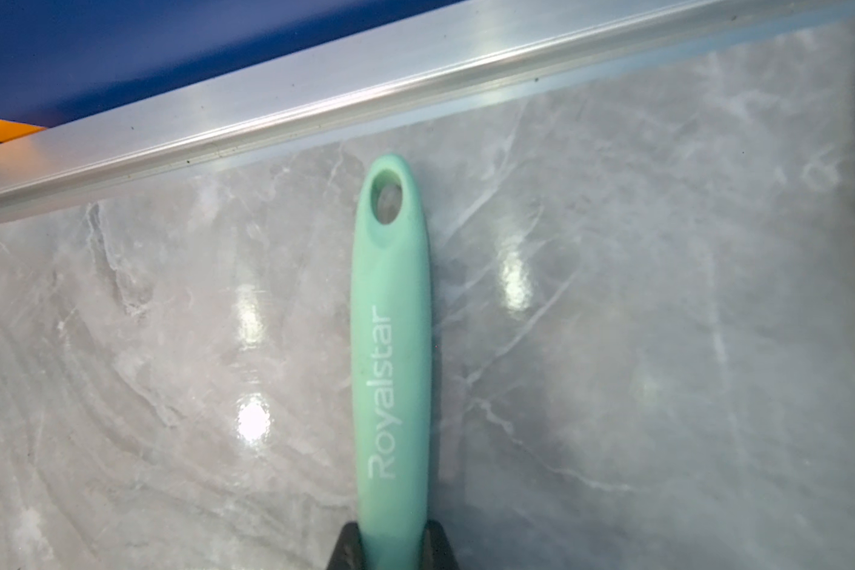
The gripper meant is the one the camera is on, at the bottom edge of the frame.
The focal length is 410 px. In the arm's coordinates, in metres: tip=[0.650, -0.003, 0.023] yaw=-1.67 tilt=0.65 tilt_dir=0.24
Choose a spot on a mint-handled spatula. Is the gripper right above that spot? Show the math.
Mint-handled spatula: pixel (391, 248)
Going straight down, the gripper lands at: (396, 543)
Error right in the image ≈ 0.001 m
Error up in the image ≈ 0.063 m
Image right, in the arm's axes = (cos(yaw), sin(yaw)) = (cos(-1.67), sin(-1.67)) = (-0.099, -0.995)
Image up, in the arm's axes = (-sin(yaw), cos(yaw)) = (0.995, -0.099)
Move = error right · image right + error up · image up = 0.001 · (-0.099, -0.995) + 0.063 · (0.995, -0.099) = (0.063, -0.007) m
Goal = tip + move = (0.650, -0.003) + (0.063, -0.007) = (0.713, -0.010) m
Distance to move = √(0.063² + (-0.007)²) = 0.063 m
Lined up (within 0.02 m)? 0.063 ≥ 0.02, so no
